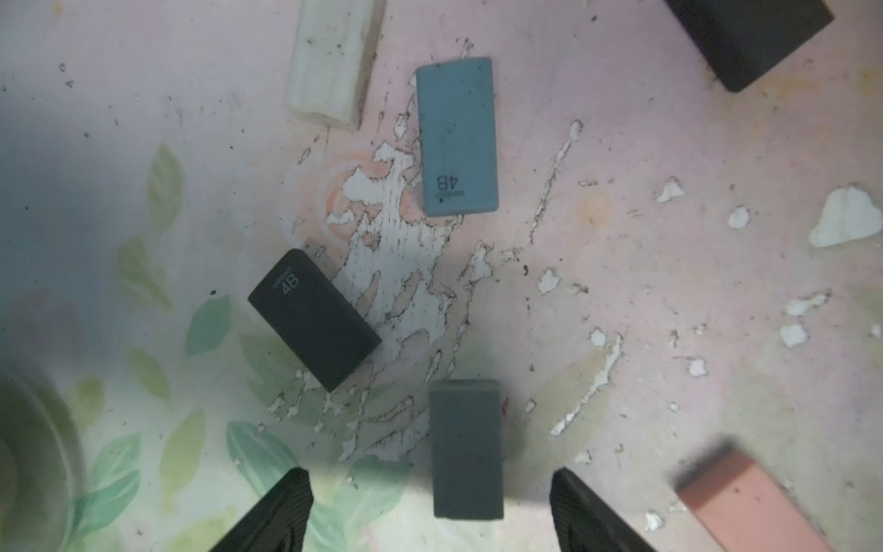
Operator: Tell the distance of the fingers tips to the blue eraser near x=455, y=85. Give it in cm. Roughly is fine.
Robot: 11 centimetres.
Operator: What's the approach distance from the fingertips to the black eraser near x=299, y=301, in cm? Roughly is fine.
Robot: 3 centimetres.
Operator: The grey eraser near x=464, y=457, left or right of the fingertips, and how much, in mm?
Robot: 10 millimetres to the right.
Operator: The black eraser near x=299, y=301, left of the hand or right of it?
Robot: Left.
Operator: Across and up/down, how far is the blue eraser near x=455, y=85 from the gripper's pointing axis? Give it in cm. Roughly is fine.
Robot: 1 centimetre to the right and 10 centimetres up.
